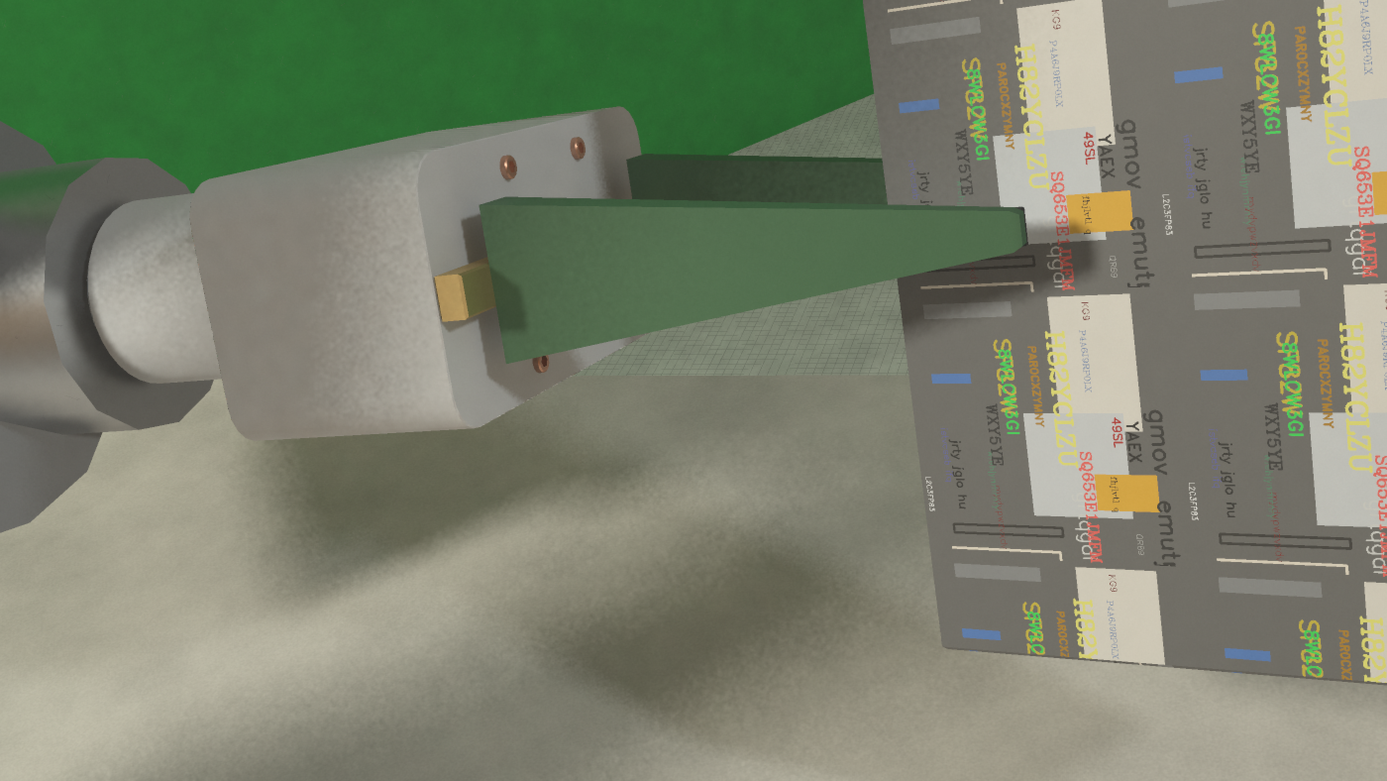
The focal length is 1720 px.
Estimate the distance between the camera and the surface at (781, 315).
231.8 cm
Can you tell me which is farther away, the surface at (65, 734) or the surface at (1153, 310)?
the surface at (65, 734)
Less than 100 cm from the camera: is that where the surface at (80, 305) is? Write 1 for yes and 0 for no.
1
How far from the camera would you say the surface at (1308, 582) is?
30.7 cm
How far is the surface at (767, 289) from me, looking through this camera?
31.7 cm
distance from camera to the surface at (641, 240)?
32.2 cm
